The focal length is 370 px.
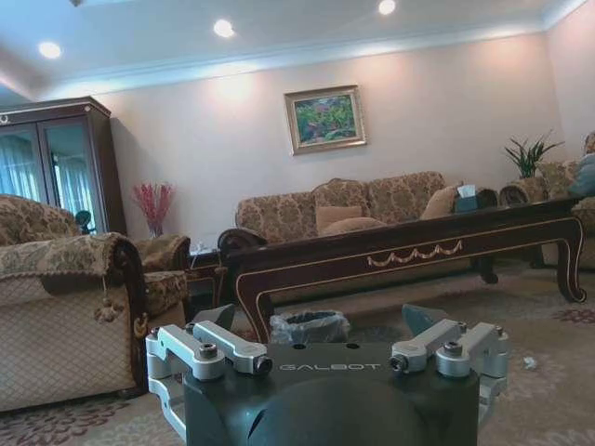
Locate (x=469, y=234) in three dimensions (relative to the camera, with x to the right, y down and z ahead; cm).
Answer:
(80.1, 2.9, 172.1)

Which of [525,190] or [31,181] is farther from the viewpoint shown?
[31,181]

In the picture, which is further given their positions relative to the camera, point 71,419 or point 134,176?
point 134,176

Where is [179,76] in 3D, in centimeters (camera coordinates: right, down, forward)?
(-125.4, -159.6, 381.9)

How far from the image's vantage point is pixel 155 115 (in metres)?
3.793

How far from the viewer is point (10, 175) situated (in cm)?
333.5

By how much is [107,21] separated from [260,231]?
218.8 centimetres

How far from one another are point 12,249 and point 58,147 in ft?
8.129

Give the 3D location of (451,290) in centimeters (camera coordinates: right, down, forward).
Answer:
(104.9, 42.7, 251.6)

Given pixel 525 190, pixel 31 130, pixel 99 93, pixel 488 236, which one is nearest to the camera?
pixel 488 236

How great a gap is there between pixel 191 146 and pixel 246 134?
0.584 meters

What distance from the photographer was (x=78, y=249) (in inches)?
52.20

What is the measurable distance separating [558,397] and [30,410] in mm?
1900

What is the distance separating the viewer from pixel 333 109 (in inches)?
153.38

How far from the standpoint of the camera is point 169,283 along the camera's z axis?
1.839 meters

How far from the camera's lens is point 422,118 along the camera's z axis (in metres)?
3.952

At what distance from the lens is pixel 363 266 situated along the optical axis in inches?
66.42

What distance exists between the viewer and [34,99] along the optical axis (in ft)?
12.158

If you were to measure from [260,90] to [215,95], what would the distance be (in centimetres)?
48.1

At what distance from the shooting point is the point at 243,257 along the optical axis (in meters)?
1.626

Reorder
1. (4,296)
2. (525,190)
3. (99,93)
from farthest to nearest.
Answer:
1. (99,93)
2. (525,190)
3. (4,296)

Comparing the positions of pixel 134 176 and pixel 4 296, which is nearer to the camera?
pixel 4 296

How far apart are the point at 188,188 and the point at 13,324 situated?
250.3cm
